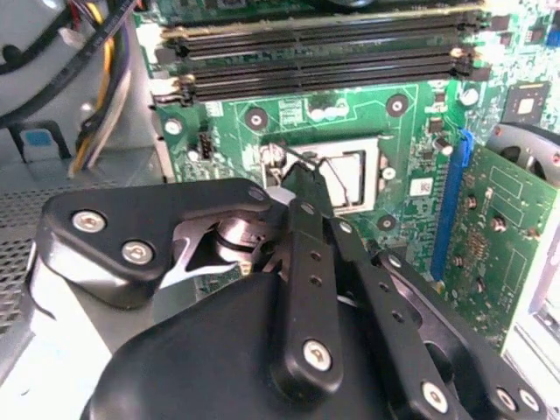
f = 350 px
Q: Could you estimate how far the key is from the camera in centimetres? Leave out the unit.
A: not in view
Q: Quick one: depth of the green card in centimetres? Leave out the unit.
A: 17.8
